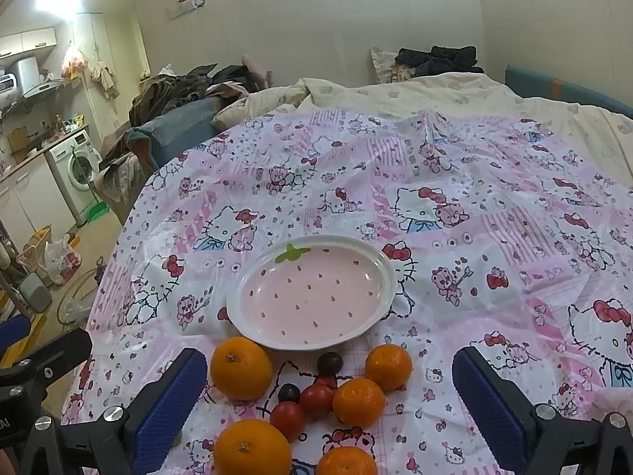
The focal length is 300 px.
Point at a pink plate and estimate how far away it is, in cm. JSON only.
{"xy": [316, 291], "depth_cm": 36.9}
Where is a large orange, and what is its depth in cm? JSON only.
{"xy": [252, 453], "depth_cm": 17.7}
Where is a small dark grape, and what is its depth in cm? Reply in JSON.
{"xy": [289, 392], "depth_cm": 25.2}
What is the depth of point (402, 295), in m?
0.334
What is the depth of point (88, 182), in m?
2.032
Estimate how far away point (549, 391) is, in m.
0.197
